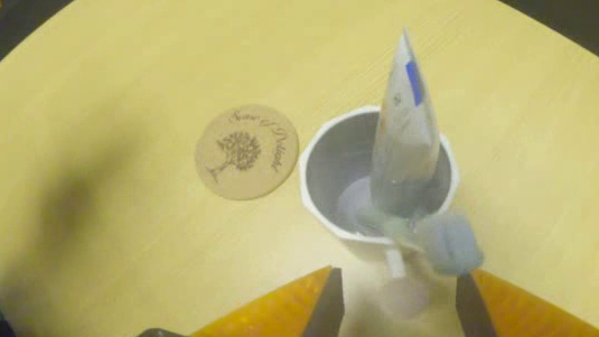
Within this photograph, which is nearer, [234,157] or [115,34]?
[234,157]

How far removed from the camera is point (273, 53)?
31.8 cm

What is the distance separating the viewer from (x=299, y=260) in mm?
236

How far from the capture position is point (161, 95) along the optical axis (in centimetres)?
31.9

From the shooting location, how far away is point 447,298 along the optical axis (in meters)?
0.21

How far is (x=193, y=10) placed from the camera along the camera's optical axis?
0.37 meters

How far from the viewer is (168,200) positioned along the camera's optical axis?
268 millimetres

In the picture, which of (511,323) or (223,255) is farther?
(223,255)

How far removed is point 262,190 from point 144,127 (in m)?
0.14

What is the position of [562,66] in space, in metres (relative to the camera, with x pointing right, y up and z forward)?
(0.246, 0.104, 0.260)

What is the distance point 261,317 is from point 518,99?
0.27 meters

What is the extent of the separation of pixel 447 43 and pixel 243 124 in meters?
0.20

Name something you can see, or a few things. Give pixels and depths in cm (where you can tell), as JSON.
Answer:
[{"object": "wooden desktop", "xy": [111, 65], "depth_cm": 35.3}, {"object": "round wooden coaster", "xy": [246, 152], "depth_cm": 27.5}, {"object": "toothpaste tube", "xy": [403, 127]}, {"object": "blurred cup handle", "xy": [402, 295], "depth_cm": 21.4}, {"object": "toothbrush", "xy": [450, 242]}, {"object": "white cup", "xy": [340, 171]}]

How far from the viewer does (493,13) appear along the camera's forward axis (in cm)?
30.0

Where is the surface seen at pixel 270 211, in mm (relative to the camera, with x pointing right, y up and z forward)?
(-22, -34, 255)

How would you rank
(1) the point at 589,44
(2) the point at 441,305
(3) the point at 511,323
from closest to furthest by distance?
(3) the point at 511,323
(2) the point at 441,305
(1) the point at 589,44

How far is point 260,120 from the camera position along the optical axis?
0.942 ft

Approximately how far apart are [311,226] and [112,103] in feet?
0.79
